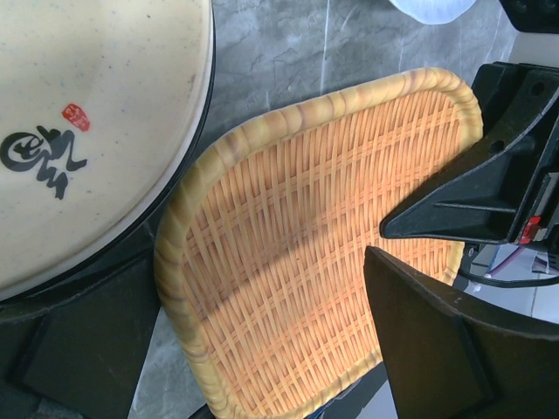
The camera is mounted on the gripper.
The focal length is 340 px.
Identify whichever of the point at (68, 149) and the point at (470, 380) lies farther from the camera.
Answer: Of the point at (68, 149) and the point at (470, 380), the more distant from the viewpoint is the point at (68, 149).
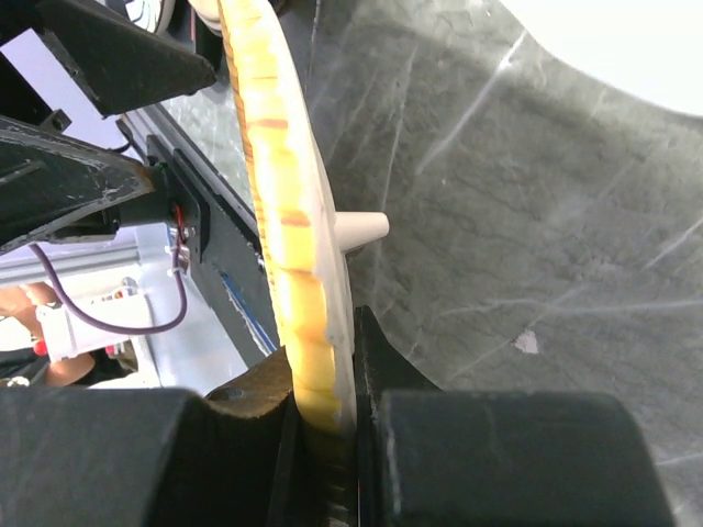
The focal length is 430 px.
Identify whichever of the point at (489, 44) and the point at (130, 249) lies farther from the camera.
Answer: Of the point at (489, 44) and the point at (130, 249), the more distant from the viewpoint is the point at (130, 249).
